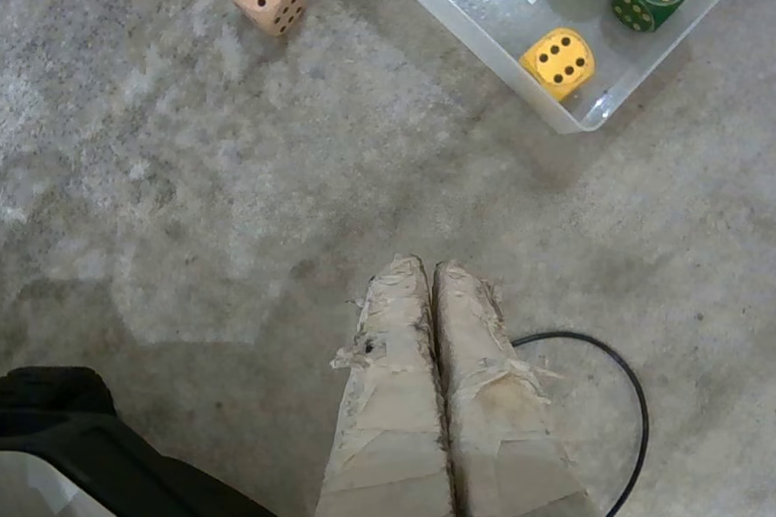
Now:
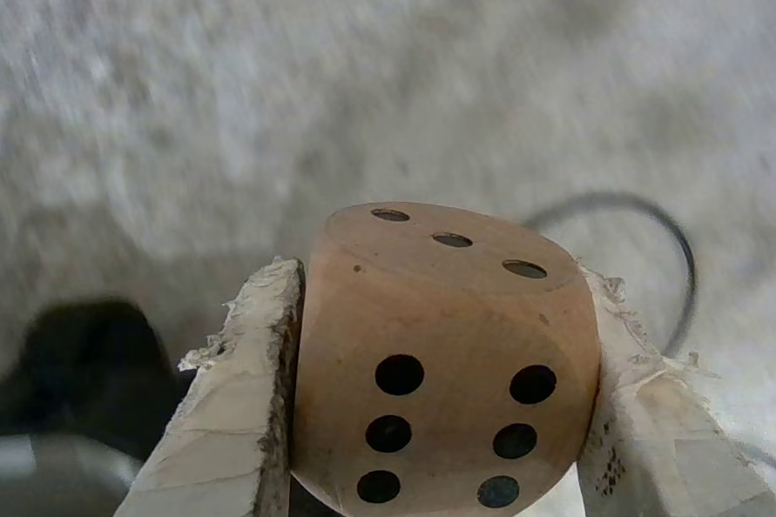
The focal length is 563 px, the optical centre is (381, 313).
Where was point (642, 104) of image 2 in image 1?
[595, 256]
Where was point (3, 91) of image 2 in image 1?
[47, 177]
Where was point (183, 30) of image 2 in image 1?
[218, 148]
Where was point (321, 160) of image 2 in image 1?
[315, 270]
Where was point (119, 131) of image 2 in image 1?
[139, 222]
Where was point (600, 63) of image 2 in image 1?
[560, 219]
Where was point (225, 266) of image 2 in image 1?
[205, 358]
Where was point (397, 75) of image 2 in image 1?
[391, 207]
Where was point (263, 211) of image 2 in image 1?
[253, 309]
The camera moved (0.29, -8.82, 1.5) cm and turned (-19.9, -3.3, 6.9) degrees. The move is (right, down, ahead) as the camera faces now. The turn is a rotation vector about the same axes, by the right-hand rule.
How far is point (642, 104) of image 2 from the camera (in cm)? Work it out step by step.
In image 1: (595, 256)
Lens distortion: small
With the camera's turn undone = (595, 256) rotated by (19.9, 3.3, -6.9) degrees = (638, 5)
Disparity in y = 5 - 104 = -99 px
Pixels from centre = 5 - 313 = -308 px
Depth = (focal length * move down - pixels from centre * move ahead) / disparity = (563 * (-8.82) - (-308) * 1.5) / (-99) = (-4965.66 - (-462)) / (-99) = -4503.66 / (-99) = 45.5 cm
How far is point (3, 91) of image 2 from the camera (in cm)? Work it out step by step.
In image 1: (47, 177)
Lens distortion: small
With the camera's turn undone = (47, 177) rotated by (19.9, 3.3, -6.9) degrees = (17, -1)
Disparity in y = -1 - 91 = -92 px
Pixels from centre = -1 - 313 = -314 px
Depth = (focal length * move down - pixels from centre * move ahead) / disparity = (563 * (-8.82) - (-314) * 1.5) / (-92) = (-4965.66 - (-471)) / (-92) = -4494.66 / (-92) = 48.9 cm
